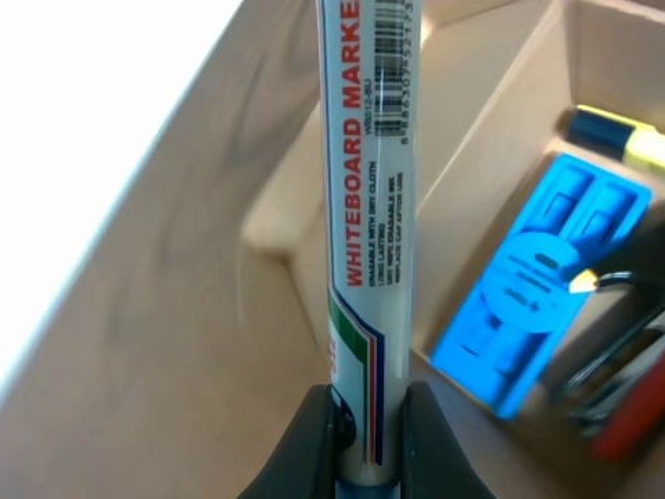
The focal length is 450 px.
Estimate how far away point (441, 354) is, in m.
0.270
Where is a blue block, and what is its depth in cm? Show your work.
Location: (586, 205)
Edges: (468, 390), (608, 172)
Apparent size = √((608 − 468)² + (390 − 172)²) = 259 px
Real size ≈ 14.3 cm
Distance from the camera = focal length × real size ÷ apparent size = 450 × 14.3 ÷ 259 = 24.8 cm
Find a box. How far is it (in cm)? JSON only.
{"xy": [525, 57], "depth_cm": 19.5}
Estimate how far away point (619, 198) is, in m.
0.235
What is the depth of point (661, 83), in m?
0.204
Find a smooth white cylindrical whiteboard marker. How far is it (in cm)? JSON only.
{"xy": [371, 28], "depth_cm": 6.1}
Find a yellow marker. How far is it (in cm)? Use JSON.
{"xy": [626, 139], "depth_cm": 23.7}
